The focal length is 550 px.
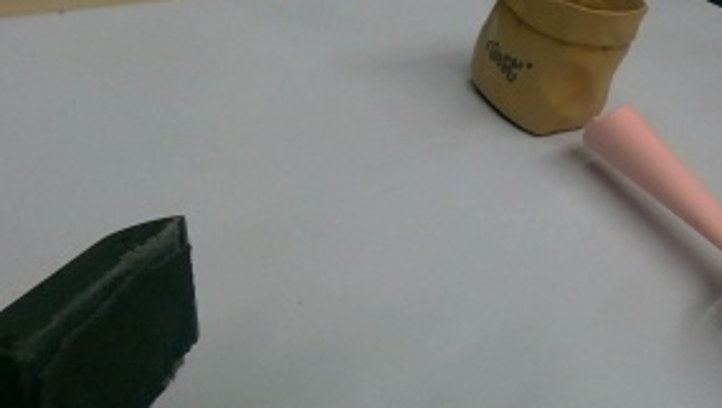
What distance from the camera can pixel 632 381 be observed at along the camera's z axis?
19.8cm

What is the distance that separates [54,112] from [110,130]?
28 mm

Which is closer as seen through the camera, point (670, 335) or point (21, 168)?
point (670, 335)

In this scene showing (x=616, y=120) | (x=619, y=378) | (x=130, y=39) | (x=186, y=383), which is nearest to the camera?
(x=186, y=383)

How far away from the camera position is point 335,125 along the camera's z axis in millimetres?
292

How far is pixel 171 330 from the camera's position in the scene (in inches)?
3.24

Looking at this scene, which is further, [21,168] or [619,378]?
[21,168]

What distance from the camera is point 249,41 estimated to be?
0.35 m

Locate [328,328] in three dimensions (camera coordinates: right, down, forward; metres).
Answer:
(-0.011, 0.044, 0.199)

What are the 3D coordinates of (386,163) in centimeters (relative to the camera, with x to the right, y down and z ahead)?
(1.3, -2.0, 27.5)

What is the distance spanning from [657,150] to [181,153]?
0.23 m

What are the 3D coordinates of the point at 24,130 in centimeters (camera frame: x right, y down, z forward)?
(-14.8, -3.3, 25.6)

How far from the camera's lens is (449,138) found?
29.9 cm

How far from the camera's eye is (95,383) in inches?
2.59

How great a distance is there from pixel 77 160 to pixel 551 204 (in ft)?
0.72

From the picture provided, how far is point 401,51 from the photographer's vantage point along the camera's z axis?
1.199 ft

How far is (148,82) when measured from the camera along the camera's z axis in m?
0.30

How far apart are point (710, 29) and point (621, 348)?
439 mm

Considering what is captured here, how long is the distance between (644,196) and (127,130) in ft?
0.87

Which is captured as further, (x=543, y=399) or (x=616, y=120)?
(x=616, y=120)

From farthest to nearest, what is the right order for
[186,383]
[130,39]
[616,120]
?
1. [130,39]
2. [616,120]
3. [186,383]

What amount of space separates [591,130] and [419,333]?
0.15m

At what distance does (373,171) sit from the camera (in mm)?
269
